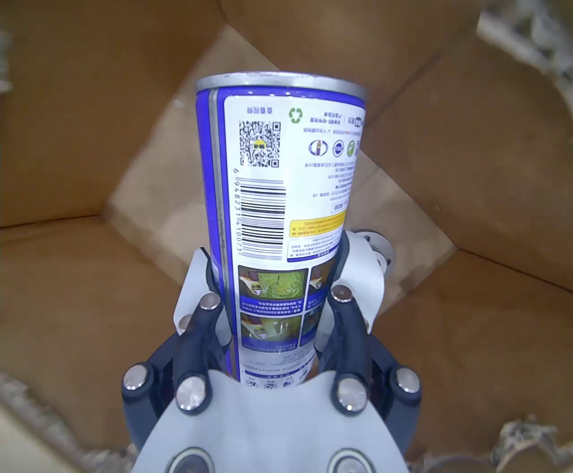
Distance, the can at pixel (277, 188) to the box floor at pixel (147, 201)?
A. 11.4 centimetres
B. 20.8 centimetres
B
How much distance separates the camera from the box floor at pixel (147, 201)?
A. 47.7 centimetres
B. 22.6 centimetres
B
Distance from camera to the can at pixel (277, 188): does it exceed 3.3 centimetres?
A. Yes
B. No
A
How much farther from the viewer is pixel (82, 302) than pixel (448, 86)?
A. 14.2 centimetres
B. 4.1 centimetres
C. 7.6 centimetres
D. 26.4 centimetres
C
